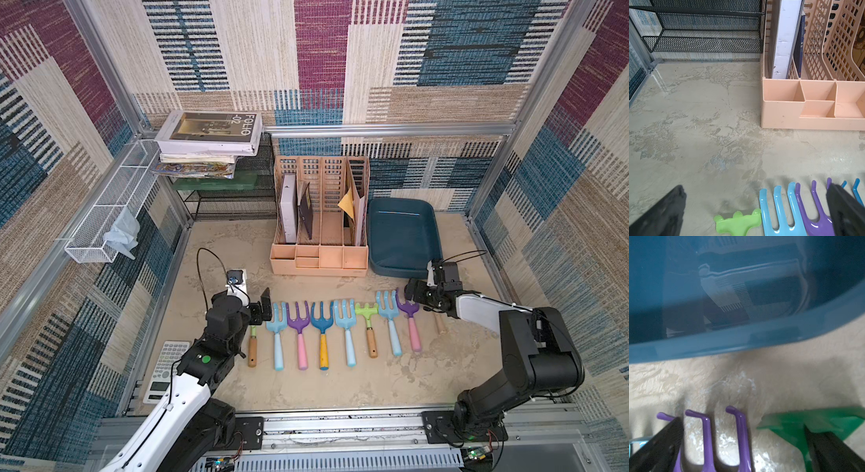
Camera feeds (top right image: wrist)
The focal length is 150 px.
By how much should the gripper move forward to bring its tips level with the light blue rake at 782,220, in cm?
Approximately 7.3 cm.
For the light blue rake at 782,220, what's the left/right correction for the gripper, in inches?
Just about 1.5 in to the right.
